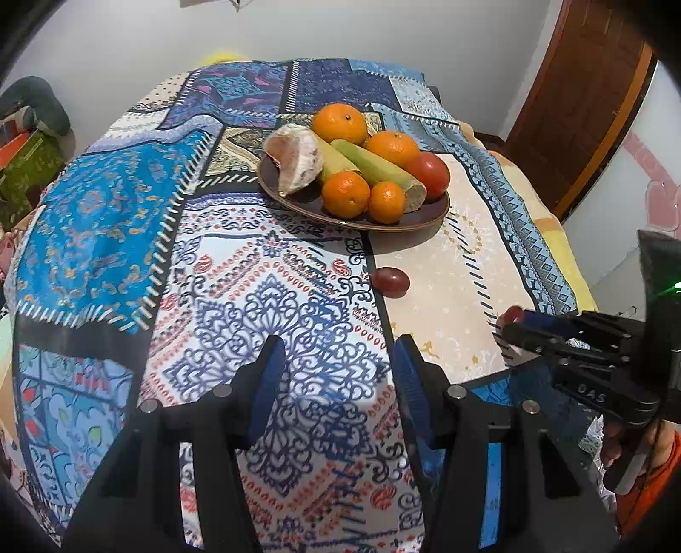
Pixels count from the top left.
need width of the small orange @ 346,192
Use a full sentence.
Answer: Measured across, the small orange @ 346,192 comes to 3.6 cm.
Do you think the plate or the small orange @ 346,192 is closer to the camera? Use a full sentence.
Answer: Comparing the plate and the small orange @ 346,192, the smaller distance from the camera belongs to the small orange.
What's the range from the camera to the patchwork quilt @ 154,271? Use a full sentence.
Answer: The distance between the lens and the patchwork quilt is 17.5 cm.
